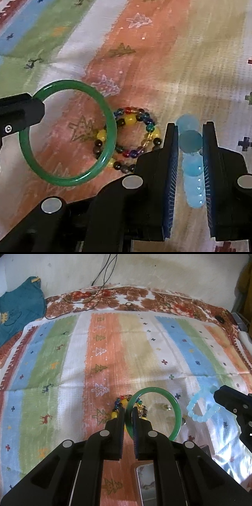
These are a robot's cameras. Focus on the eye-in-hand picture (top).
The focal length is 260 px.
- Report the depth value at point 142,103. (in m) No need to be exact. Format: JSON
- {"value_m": 0.32}
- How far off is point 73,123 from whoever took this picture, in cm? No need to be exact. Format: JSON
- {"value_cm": 34}
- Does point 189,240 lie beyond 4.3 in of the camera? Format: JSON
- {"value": true}
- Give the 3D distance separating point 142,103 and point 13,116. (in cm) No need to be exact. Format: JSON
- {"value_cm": 19}
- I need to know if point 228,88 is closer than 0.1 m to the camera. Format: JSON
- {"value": false}
